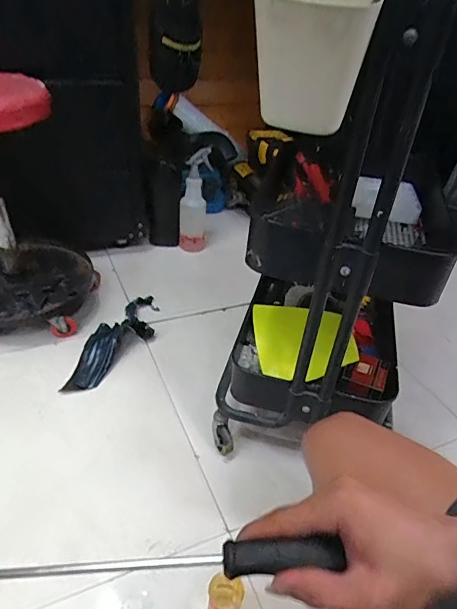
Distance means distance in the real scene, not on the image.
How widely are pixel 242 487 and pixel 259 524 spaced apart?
57.3 cm

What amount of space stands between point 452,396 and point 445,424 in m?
0.11

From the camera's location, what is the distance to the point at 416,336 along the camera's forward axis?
119.2 cm

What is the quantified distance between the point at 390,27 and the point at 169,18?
86.2 centimetres

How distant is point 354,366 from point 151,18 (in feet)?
3.16

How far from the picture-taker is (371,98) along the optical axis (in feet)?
1.56

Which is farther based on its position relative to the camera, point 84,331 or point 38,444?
point 84,331

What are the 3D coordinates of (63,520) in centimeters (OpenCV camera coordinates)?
(-27.8, 36.5, 74.3)

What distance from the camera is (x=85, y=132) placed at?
1.31m

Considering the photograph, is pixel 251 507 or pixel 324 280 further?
pixel 251 507

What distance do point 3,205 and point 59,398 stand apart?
0.47m

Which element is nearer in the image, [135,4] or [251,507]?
[251,507]

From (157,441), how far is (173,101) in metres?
1.31

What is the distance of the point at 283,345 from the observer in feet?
3.02

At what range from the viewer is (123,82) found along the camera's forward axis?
1211 millimetres

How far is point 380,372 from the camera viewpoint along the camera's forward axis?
81.2cm

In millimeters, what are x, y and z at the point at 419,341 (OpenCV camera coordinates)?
(520, 102, 1189)

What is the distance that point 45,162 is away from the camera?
1.39 meters

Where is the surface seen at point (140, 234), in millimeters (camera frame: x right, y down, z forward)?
(-286, -227, 1478)

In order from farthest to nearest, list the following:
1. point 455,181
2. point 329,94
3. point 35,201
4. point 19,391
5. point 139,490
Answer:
1. point 455,181
2. point 35,201
3. point 19,391
4. point 139,490
5. point 329,94

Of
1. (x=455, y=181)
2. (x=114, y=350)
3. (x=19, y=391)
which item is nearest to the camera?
(x=19, y=391)

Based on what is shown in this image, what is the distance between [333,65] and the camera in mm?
418

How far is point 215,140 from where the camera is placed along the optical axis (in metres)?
1.79
